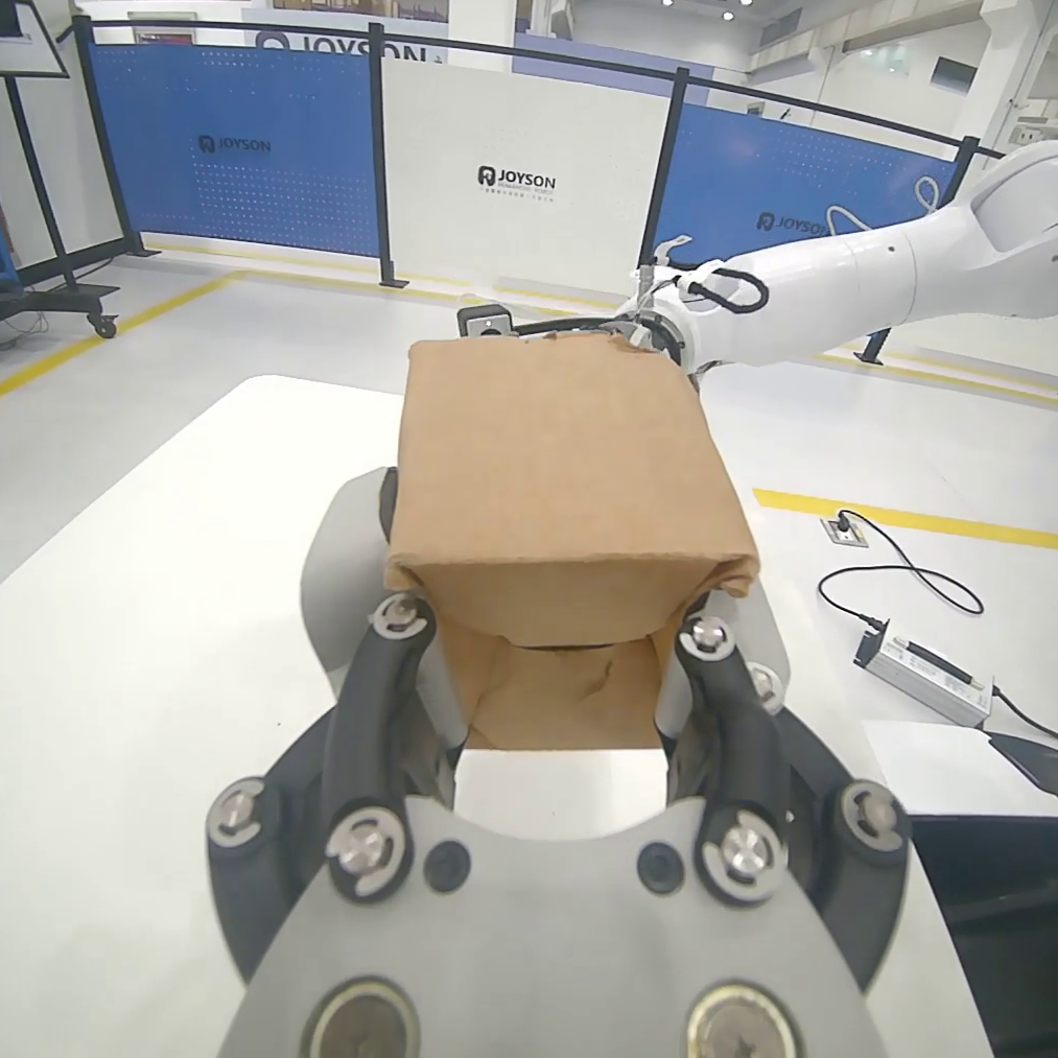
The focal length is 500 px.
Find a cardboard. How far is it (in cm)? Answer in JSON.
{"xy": [569, 508], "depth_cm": 10.0}
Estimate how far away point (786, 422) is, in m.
2.213
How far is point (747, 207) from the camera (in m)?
2.547
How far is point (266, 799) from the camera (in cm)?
7.0
